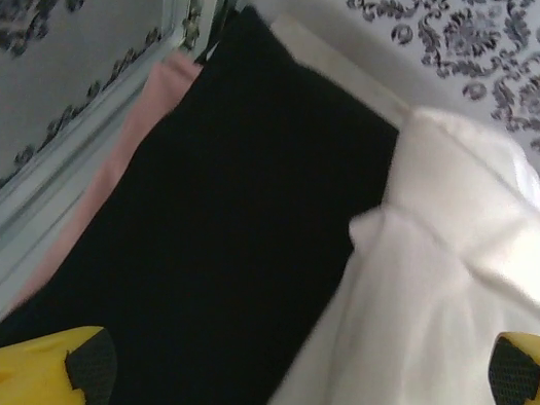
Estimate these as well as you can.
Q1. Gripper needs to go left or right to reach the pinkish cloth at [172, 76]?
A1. Left for the pinkish cloth at [172, 76].

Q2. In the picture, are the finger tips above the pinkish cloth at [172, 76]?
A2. No.

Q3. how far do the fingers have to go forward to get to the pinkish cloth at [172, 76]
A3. Still 14.1 cm.

